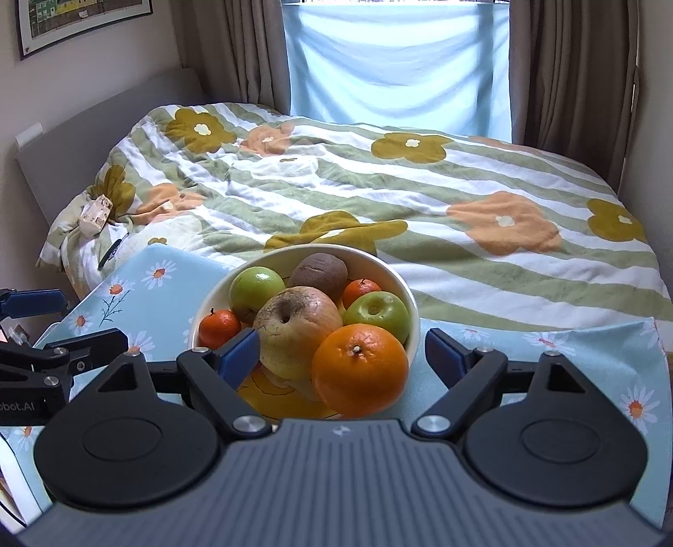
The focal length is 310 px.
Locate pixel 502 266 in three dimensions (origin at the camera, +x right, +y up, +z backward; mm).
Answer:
(323, -15, -565)

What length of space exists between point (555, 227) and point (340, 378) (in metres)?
0.710

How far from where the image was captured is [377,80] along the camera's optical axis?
1.324m

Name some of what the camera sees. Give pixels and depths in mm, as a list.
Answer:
- wrinkled brownish apple [294,332]: 209 mm
- brown kiwi-like fruit [319,269]: 292 mm

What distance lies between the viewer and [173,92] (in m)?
1.282

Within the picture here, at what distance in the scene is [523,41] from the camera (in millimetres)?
829

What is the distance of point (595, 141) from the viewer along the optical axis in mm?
902

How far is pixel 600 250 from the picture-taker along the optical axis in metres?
0.540

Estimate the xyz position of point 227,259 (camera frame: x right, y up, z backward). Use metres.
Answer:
(-0.247, -0.002, -0.664)

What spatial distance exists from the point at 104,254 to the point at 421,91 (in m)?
1.430

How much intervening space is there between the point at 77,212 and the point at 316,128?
1.005m

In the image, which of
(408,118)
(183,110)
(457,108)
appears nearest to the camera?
(183,110)

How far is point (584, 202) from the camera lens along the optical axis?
708 millimetres

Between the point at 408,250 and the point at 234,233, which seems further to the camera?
the point at 234,233

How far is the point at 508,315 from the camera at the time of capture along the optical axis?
478mm

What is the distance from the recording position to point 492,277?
55.0 centimetres

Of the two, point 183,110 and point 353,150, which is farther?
point 183,110

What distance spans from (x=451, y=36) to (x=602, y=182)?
2.862 ft
